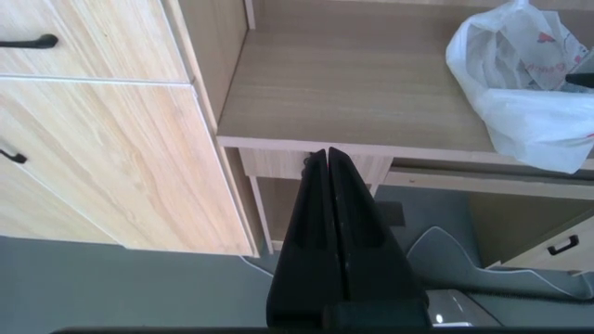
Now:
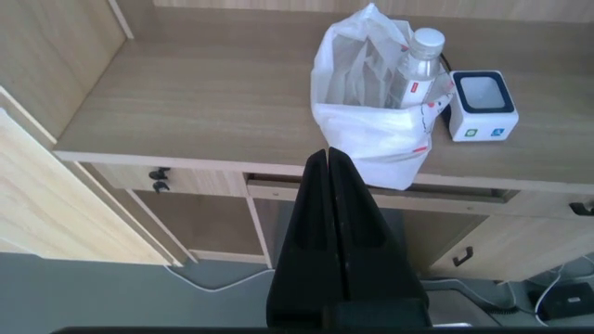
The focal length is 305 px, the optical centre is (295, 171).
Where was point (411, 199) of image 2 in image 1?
[549, 186]
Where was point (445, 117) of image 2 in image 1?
hidden
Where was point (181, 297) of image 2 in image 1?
[259, 287]
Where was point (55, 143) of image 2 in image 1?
[216, 128]
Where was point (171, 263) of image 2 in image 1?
[253, 253]
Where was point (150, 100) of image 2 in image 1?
[295, 88]
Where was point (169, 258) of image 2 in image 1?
[253, 248]
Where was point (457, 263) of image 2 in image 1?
[553, 253]
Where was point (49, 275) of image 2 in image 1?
[126, 265]
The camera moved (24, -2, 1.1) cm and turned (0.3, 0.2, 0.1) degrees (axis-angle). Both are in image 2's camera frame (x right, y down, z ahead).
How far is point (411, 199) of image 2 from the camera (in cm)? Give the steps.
Match in image 1: (549, 186)
Lens distortion: small
With the camera's turn undone = (549, 186) rotated by (-0.3, -0.2, -0.1) degrees = (547, 187)
Disparity in x = 547 − 411 = 136 px
Pixels from centre = 547 − 295 = 252 px
Depth = (focal length × move right − pixels from centre × move ahead) / disparity = (305 × 24 − 252 × 1.1) / 136 = (7320 − 277.2) / 136 = 7042.8 / 136 = 51.8 cm
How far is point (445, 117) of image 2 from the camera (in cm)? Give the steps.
Match in image 1: hidden, so can't triangulate
Depth by eye ≈ 47.7 cm
